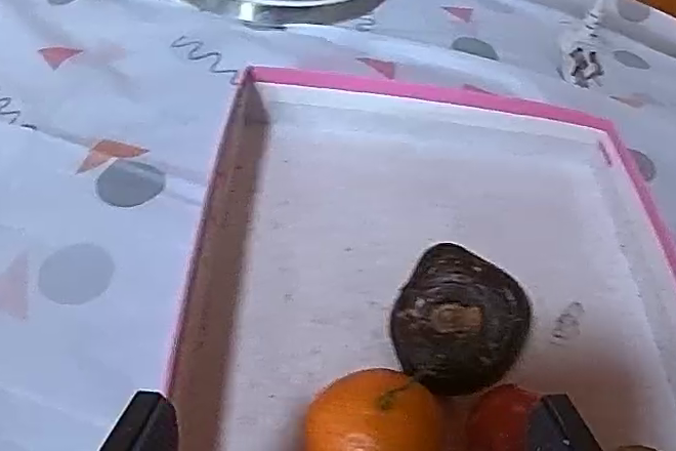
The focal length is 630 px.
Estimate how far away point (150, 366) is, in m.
0.204
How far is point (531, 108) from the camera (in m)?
0.304
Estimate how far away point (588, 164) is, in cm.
31.0
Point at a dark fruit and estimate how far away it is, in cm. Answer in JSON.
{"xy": [459, 321], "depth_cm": 20.1}
